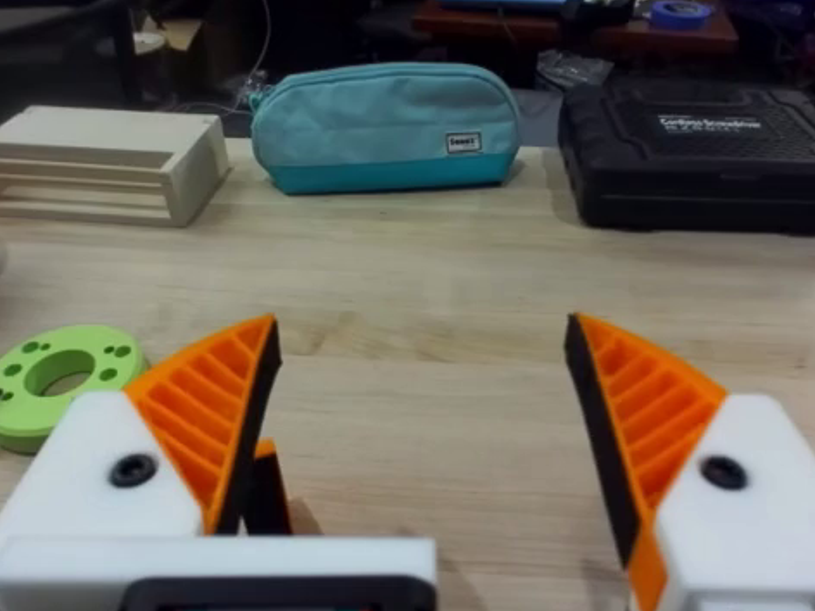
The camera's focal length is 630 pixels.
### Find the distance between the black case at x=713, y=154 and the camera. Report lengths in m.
0.492 metres

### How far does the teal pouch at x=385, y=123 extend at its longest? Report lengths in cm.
23.5 centimetres

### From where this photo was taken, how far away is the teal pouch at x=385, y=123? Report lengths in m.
0.543 metres

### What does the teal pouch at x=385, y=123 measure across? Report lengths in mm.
106 millimetres

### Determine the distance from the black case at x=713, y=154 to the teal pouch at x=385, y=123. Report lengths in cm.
26.6 centimetres

